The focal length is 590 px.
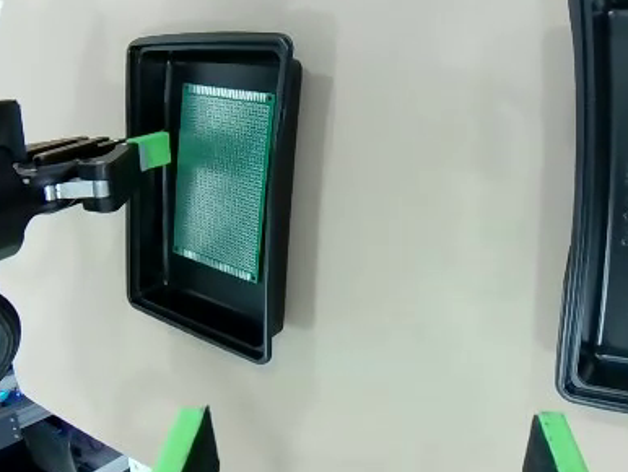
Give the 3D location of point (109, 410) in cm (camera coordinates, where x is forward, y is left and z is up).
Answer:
(51.6, 19.7, -16.4)

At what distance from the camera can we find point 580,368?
0.787ft

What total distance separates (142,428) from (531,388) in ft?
1.16

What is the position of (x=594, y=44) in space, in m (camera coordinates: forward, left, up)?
(0.211, -0.114, 0.080)

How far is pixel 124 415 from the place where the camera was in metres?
0.50

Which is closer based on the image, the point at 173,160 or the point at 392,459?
the point at 392,459

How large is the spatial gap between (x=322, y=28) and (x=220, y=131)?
0.10 meters

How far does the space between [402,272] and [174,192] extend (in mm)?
179

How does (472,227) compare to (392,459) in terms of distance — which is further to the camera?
(392,459)

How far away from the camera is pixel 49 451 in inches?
83.61

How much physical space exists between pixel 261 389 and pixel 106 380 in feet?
0.64

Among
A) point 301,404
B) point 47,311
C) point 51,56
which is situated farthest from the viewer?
point 47,311

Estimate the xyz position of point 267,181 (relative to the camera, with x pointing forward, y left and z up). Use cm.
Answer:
(31.9, 2.6, 3.0)

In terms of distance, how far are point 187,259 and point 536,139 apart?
0.25 meters

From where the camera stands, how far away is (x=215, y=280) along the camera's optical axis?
15.50 inches

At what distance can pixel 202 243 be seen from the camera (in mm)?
394

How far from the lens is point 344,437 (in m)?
0.36

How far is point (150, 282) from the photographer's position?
0.41 metres

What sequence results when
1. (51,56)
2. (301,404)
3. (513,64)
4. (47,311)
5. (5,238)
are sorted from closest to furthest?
1. (513,64)
2. (5,238)
3. (301,404)
4. (51,56)
5. (47,311)

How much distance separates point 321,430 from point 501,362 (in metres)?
0.14

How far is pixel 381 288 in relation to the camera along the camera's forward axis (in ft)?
1.06

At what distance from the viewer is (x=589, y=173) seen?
219mm

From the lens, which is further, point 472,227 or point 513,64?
point 472,227
